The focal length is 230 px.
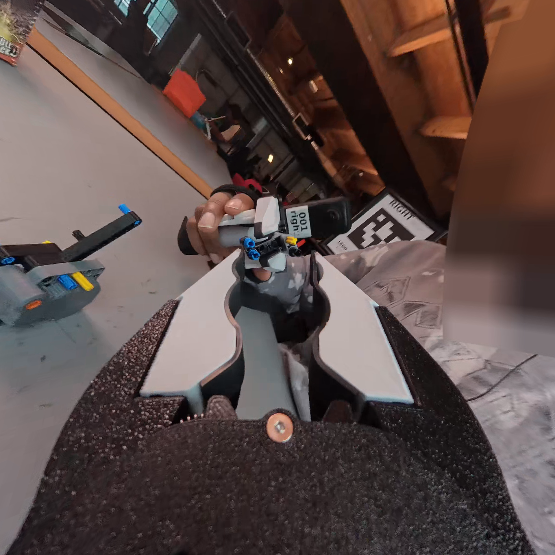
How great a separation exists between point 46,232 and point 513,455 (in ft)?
1.383

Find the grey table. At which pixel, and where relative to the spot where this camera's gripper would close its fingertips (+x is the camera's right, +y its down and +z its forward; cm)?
(75, 150), offset (-27.2, -15.7, 16.1)

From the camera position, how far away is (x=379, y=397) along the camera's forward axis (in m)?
0.062

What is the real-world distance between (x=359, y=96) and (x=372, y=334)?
468.3 cm

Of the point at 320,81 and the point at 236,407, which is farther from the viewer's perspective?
the point at 320,81

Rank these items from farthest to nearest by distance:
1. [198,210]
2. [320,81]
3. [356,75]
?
1. [320,81]
2. [356,75]
3. [198,210]

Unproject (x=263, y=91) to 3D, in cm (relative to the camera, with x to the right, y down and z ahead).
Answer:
(-28.7, -388.9, 486.1)

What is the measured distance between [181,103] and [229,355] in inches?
117.23

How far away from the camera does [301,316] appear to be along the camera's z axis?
0.500m

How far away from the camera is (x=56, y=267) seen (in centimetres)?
13.4

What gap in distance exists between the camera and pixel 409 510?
0.041 m

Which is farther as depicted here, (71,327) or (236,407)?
(236,407)

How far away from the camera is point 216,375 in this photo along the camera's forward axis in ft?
0.219

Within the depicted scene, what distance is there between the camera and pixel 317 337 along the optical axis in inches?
3.10

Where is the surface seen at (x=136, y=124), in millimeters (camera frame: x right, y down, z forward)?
(-324, -351, 535)

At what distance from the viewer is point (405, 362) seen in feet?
0.232

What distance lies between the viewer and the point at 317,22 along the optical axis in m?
3.156

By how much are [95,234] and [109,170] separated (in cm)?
27.0
